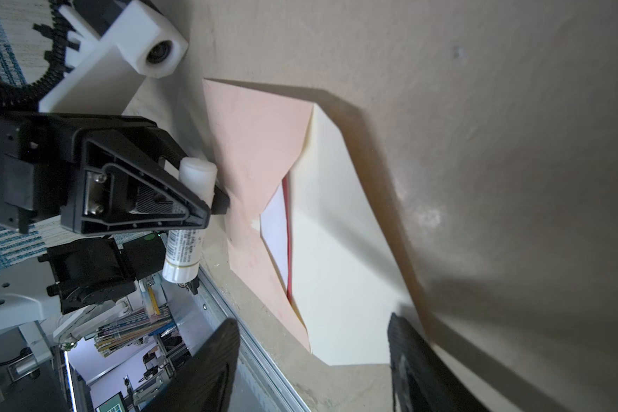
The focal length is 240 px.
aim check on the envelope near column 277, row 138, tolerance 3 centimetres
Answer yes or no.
no
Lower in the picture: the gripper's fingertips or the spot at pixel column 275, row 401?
the spot at pixel column 275, row 401
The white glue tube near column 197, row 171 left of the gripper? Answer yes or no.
yes
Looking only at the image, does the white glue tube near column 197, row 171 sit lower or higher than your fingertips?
higher
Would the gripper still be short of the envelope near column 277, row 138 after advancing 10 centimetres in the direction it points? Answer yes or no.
no
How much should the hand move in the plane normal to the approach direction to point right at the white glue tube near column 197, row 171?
7.7 centimetres to the left, 3.1 centimetres up
